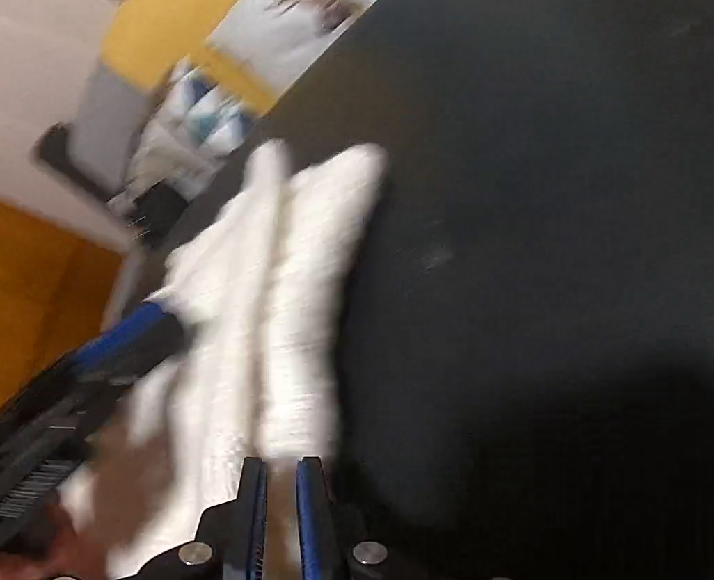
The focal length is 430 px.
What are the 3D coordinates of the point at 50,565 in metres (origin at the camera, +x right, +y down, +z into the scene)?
(-0.154, 0.140, 0.144)

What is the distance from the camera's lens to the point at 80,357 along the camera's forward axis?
151 millimetres

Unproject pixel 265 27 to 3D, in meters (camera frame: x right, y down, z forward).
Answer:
(-0.145, -0.505, 0.693)

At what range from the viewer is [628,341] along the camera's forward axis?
0.294ft

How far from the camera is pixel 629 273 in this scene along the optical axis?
96 millimetres

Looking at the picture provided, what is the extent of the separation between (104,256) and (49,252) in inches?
9.54

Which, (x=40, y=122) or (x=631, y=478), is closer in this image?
(x=631, y=478)

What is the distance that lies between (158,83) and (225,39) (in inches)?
9.46

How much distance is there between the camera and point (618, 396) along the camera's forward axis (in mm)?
87

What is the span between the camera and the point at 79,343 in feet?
4.17

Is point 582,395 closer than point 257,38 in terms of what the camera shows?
Yes

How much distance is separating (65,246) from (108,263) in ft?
0.67

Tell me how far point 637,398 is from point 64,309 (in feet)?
5.39

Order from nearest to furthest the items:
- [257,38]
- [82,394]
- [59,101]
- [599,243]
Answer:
[599,243]
[82,394]
[257,38]
[59,101]

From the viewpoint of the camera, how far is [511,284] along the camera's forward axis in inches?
4.92

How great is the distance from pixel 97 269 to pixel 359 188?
64.60 inches

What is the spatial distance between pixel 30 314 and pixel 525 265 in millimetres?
1583

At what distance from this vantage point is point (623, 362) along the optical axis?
89 millimetres

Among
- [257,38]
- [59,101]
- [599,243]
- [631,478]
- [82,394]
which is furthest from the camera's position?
[59,101]

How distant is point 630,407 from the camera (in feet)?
0.27

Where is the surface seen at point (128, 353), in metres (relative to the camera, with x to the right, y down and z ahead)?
(-0.093, 0.024, 0.157)

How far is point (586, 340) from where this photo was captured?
0.10m

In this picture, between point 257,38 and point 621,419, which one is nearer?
point 621,419
